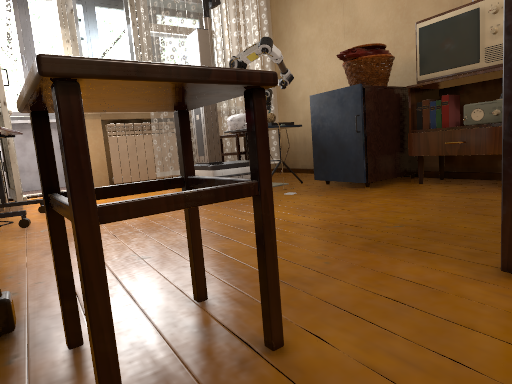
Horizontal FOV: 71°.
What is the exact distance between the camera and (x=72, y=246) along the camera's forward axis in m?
1.507

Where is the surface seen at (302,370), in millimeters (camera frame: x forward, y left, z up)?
(572, -75, -287)

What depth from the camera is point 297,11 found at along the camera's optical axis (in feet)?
12.372

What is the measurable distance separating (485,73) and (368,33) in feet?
4.301

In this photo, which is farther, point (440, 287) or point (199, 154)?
point (199, 154)

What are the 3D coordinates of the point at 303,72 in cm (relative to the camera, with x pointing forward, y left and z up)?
(382.3, -51.1, 128.5)

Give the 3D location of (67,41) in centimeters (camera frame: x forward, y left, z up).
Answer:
(323.1, 171.3, 136.8)

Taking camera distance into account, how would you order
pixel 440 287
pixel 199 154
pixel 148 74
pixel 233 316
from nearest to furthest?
pixel 148 74 < pixel 233 316 < pixel 440 287 < pixel 199 154

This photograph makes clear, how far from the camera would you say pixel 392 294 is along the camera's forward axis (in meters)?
0.816

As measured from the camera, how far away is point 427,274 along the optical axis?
91.4 cm

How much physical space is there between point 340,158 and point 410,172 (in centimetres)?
58.5

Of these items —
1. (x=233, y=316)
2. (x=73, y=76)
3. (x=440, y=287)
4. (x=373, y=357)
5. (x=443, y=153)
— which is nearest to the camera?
(x=73, y=76)

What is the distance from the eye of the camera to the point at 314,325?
708 millimetres

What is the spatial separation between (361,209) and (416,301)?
3.432 feet

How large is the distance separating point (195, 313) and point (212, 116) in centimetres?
188.5

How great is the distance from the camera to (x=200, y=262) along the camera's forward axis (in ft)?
2.774

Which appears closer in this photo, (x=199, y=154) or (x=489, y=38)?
(x=489, y=38)

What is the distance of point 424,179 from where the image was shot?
8.917 feet

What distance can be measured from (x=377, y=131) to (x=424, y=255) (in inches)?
62.92

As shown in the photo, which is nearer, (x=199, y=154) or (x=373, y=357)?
(x=373, y=357)

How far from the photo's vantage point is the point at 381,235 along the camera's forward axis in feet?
4.267

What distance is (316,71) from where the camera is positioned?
3.658 meters

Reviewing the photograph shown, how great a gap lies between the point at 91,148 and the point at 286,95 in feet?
7.119
